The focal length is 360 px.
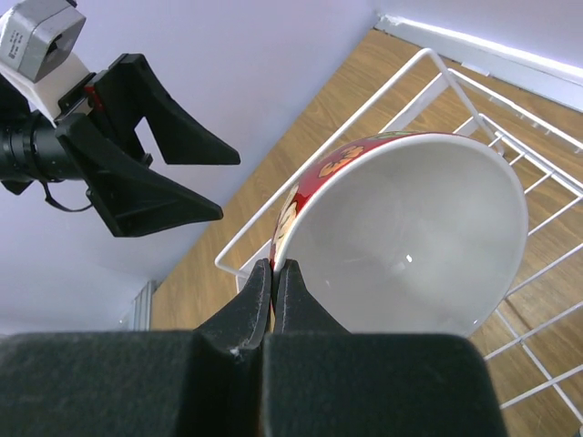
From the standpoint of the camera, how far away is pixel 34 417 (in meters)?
0.03

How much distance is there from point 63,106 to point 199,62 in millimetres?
397

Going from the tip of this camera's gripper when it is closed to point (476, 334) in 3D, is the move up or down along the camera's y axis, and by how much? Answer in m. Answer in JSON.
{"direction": "down", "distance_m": 0.069}

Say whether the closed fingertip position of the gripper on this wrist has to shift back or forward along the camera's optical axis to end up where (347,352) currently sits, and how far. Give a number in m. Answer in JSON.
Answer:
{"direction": "back", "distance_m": 0.117}

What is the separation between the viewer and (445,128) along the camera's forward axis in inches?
15.19

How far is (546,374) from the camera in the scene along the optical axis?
23.4 cm

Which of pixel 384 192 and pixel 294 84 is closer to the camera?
pixel 384 192

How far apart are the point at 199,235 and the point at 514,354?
0.66 m

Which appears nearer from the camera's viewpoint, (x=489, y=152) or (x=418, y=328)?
(x=489, y=152)

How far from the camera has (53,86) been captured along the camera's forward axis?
24.0cm

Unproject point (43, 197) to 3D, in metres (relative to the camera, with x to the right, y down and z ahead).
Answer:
(-0.471, -0.044, 0.664)

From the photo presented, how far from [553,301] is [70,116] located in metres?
0.35

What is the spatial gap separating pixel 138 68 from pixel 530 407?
0.38m

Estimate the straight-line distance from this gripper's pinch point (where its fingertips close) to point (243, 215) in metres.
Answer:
0.50

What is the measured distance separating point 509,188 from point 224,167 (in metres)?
0.63

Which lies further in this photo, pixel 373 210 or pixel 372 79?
pixel 372 79

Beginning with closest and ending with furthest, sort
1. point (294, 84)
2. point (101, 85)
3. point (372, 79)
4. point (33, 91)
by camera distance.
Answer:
point (33, 91)
point (101, 85)
point (372, 79)
point (294, 84)

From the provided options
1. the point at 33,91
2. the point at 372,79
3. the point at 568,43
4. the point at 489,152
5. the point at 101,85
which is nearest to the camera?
the point at 489,152

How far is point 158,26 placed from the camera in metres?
0.55

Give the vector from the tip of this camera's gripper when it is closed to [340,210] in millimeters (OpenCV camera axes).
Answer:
(30, -25, 35)

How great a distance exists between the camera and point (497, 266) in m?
0.17

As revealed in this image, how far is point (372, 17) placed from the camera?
0.62 meters

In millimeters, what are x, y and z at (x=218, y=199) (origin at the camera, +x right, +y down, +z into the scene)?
(-161, -44, 760)

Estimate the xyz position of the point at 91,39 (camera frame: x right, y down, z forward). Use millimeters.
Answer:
(-308, -275, 537)

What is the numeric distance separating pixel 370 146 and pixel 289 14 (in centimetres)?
55.5

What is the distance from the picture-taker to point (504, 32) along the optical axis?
0.36m

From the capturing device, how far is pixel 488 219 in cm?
16.3
